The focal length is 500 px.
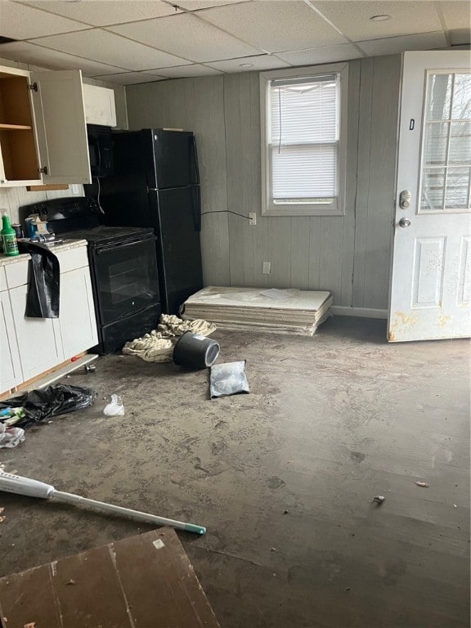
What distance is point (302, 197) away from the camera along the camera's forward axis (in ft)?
15.4

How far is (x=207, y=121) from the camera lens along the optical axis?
4887 mm

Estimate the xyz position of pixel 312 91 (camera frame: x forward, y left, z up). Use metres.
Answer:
(4.42, -0.69, 1.97)

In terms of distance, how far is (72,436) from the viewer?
2883 mm

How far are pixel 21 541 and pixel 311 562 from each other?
1195mm

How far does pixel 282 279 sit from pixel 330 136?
1.40m

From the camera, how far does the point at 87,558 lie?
1.94 m

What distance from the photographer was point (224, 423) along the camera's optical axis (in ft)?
9.69

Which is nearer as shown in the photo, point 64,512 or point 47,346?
point 64,512

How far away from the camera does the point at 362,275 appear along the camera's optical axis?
467cm

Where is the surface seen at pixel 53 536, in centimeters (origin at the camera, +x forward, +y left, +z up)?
(210, 77, -94)

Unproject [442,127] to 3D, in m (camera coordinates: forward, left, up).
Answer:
(3.71, -1.54, 1.39)

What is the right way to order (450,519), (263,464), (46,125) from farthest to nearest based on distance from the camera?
(46,125) > (263,464) > (450,519)

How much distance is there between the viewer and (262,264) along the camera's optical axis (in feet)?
16.6

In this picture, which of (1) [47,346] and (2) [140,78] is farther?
(2) [140,78]

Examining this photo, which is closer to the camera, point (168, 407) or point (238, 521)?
point (238, 521)

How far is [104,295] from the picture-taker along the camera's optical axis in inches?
156

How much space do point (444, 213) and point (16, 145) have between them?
10.9ft

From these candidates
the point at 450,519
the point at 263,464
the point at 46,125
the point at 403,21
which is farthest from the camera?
the point at 46,125

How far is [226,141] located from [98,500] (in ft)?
12.0

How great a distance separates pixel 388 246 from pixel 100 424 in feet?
9.71

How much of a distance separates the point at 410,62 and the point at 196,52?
155 cm

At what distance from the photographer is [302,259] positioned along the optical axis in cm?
487
